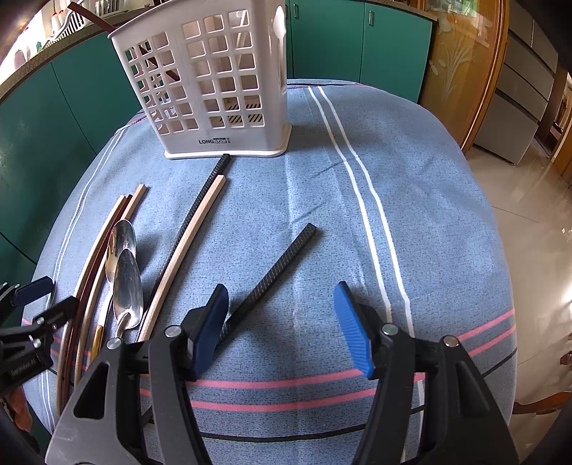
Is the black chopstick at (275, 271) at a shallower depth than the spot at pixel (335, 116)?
yes
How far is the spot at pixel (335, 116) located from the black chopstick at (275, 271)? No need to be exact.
Roughly 19 cm.
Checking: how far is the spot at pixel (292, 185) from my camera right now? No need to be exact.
Close to 17 cm.
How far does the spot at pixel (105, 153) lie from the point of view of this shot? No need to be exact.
The spot at pixel (105, 153) sits about 24 cm away.
